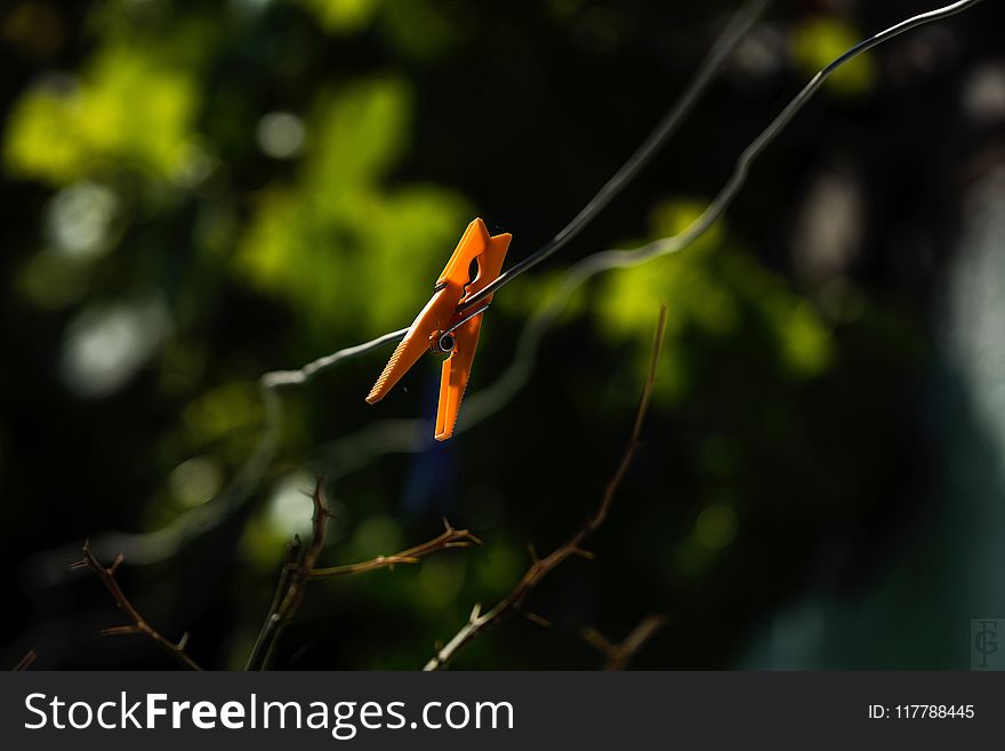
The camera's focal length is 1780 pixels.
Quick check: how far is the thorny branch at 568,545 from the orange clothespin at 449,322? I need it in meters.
Around 0.108 m.
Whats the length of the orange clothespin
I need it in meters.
Around 0.069 m.
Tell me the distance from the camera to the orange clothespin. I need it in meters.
Around 0.566 m.
